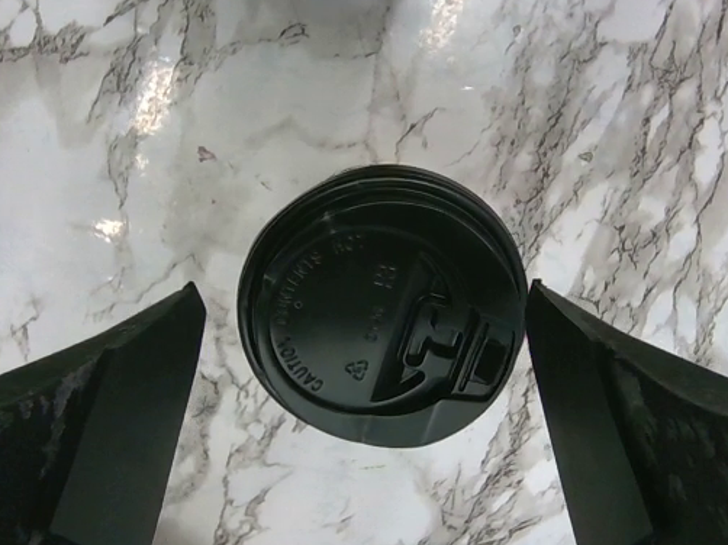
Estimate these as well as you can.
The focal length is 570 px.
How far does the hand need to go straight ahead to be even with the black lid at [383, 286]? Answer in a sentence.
Depth-wise, along the approach, the black lid at [383, 286] lies in front of the fingers by 1.2 centimeters.

